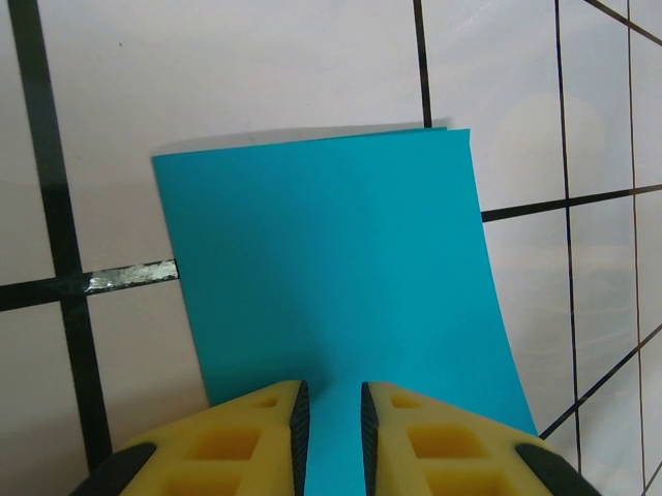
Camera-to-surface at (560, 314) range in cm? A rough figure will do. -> 19 centimeters.
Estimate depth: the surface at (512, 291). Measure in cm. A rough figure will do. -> 16 centimeters.
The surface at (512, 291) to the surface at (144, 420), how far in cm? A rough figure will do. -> 14 centimeters.
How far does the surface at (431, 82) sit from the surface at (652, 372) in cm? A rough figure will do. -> 28 centimeters.
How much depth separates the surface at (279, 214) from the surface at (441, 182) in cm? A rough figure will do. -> 3 centimeters.
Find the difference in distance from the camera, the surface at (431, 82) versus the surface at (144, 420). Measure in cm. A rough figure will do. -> 5 centimeters.
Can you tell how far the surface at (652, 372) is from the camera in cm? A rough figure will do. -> 28 centimeters.
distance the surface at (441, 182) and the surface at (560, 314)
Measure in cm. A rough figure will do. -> 11 centimeters.
